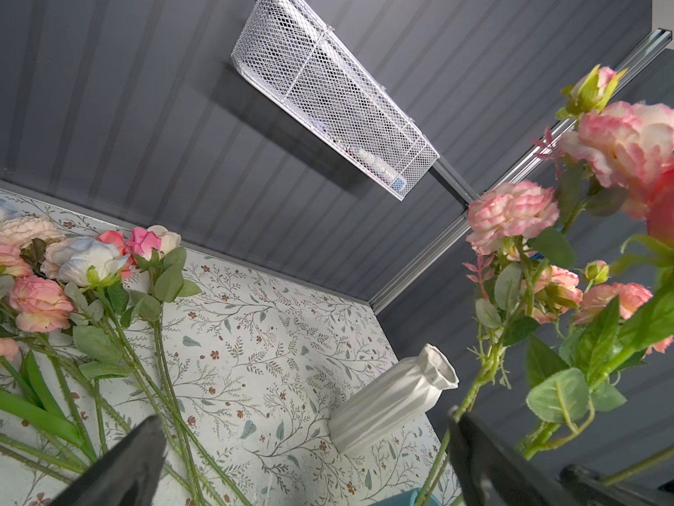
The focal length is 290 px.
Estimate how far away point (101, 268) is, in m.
0.39
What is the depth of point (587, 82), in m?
0.22
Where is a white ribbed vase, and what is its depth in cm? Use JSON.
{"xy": [392, 404], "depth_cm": 47.1}
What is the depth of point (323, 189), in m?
0.70
